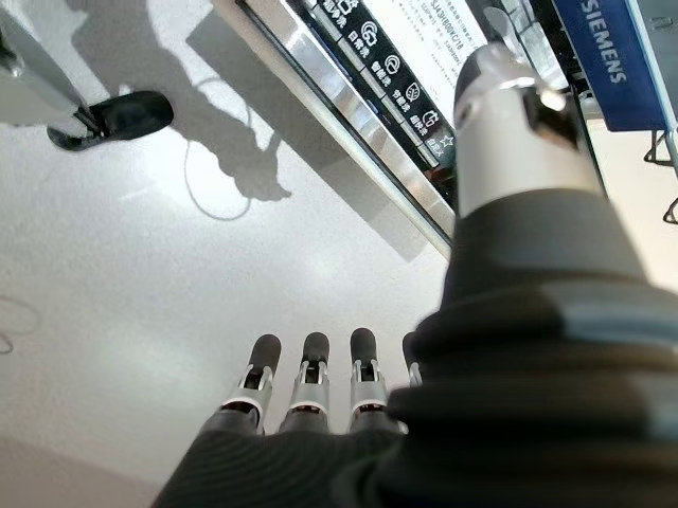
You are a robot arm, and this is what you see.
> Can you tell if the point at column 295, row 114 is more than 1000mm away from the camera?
no
